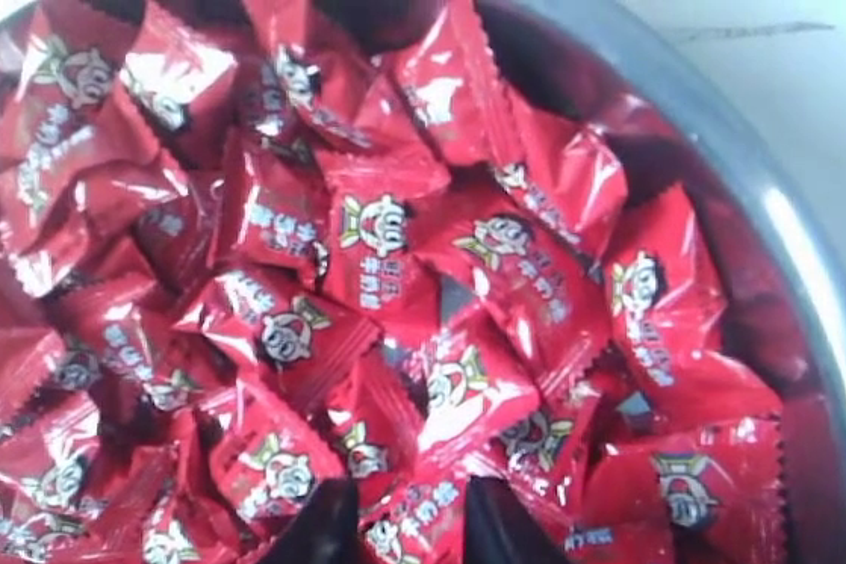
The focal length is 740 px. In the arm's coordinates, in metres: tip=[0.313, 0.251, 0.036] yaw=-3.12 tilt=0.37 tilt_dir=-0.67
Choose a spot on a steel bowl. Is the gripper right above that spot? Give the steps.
Steel bowl: at (584, 59)
Where the gripper would land: (447, 481)
Gap right in the image ≈ 0.022 m
Gap up in the image ≈ 0.078 m
Image right, in the arm's axes = (cos(yaw), sin(yaw)) = (cos(-3.12), sin(-3.12)) = (-1.000, -0.022)
Image up, in the arm's axes = (-sin(yaw), cos(yaw)) = (0.022, -1.000)
Move = gap right * image right + gap up * image up = 0.022 * (-1.000, -0.022) + 0.078 * (0.022, -1.000) = (-0.020, -0.078) m
Target = tip + move = (0.313, 0.251) + (-0.020, -0.078) = (0.293, 0.173) m
Distance to move = sqrt((-0.020)^2 + (-0.078)^2) = 0.081 m
Lined up (within 0.02 m)? 0.081 >= 0.02, so no
